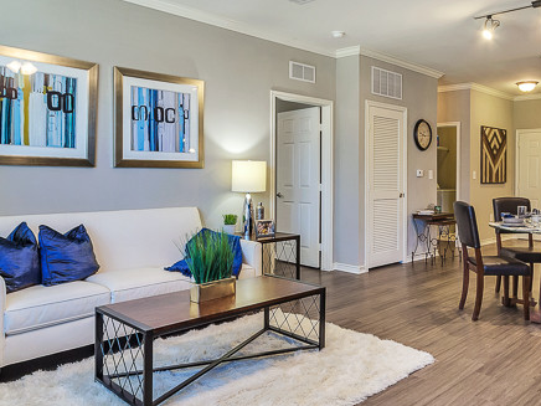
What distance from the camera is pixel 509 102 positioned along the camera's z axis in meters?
8.55

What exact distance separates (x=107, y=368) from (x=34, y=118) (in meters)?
1.96

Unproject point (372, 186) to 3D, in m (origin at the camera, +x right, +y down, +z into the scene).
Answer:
(1.32, -0.21, 6.01)

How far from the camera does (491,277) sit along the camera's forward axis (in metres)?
5.37

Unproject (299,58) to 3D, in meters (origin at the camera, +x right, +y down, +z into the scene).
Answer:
(0.36, -1.68, 5.58)

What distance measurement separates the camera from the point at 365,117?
5844 millimetres

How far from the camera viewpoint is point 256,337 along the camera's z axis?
3.32 m

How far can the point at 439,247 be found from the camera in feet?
22.7

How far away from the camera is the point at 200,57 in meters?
4.75

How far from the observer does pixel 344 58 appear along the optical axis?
5.92m

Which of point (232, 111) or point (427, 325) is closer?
point (427, 325)

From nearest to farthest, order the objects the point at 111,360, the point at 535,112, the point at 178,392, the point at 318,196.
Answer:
the point at 178,392, the point at 111,360, the point at 318,196, the point at 535,112

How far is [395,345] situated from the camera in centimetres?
325

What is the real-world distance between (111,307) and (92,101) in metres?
1.95

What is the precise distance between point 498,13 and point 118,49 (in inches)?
135

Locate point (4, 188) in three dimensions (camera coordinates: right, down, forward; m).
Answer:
(-1.88, -0.11, 3.83)

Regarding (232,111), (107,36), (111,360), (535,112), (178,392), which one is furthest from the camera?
(535,112)

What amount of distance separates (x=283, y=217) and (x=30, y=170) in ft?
11.1

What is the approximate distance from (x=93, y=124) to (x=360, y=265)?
132 inches

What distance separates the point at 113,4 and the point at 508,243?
22.2 ft

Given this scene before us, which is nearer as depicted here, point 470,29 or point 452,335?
point 452,335

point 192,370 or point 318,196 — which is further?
point 318,196

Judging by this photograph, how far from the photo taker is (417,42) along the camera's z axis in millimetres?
5340
